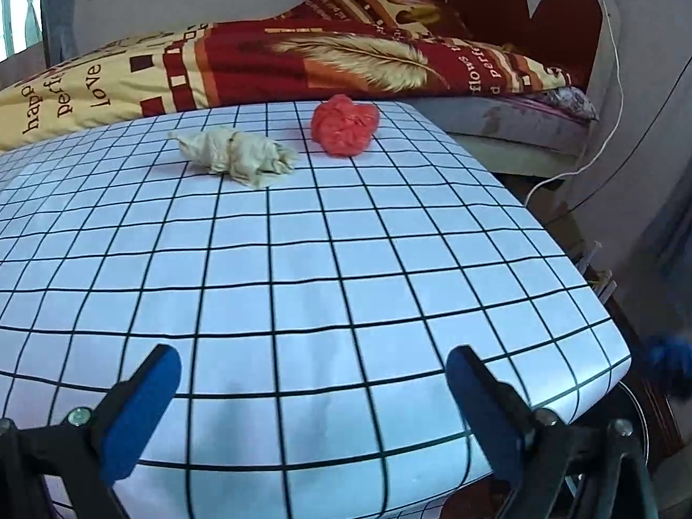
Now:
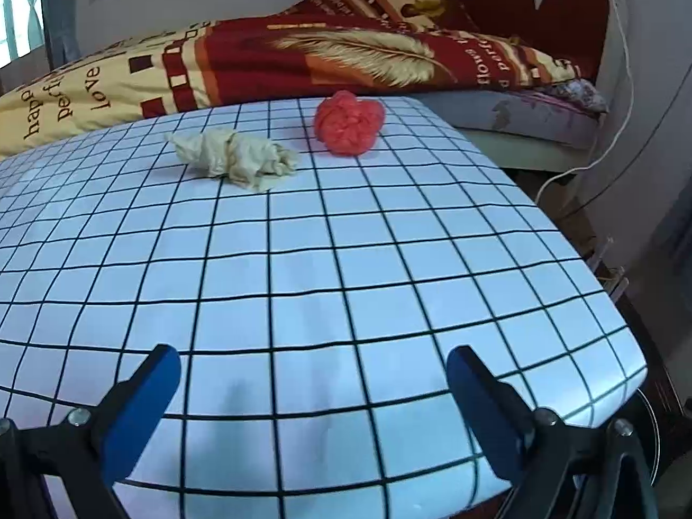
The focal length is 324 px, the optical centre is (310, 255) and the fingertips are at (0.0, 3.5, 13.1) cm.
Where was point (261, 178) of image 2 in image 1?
[261, 176]
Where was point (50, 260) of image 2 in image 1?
[53, 250]
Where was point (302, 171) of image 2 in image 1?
[299, 170]
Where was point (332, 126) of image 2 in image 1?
[329, 128]
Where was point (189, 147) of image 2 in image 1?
[193, 144]
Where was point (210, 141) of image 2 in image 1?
[213, 139]
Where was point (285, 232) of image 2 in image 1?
[284, 226]
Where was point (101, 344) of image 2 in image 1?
[107, 328]
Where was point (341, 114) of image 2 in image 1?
[338, 117]
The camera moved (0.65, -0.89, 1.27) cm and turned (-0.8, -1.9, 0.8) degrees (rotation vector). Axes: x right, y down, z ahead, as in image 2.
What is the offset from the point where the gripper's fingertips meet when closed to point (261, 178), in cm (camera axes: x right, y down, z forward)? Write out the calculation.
Same point in image 1: (261, 176)
Lens distortion: too large to triangulate
Depth by eye: about 28.8 cm
Right of the camera: about -4.4 cm
Down from the camera: about -7.0 cm
Offset = (right, down, depth) - fingertips = (-4.4, -7.0, 28.8) - (0.0, 3.5, 13.1) = (-4.4, -10.5, 15.7) cm
Is that point where the fingertips would close? no
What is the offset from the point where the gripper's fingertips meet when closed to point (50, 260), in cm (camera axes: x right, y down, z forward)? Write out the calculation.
Same point in image 1: (53, 250)
Lens distortion: too large to triangulate
Depth by eye: about 21.9 cm
Right of the camera: about -23.1 cm
Down from the camera: about 0.4 cm
Offset = (right, down, depth) - fingertips = (-23.1, 0.4, 21.9) - (0.0, 3.5, 13.1) = (-23.1, -3.1, 8.8) cm
Is that point where the fingertips would close? no
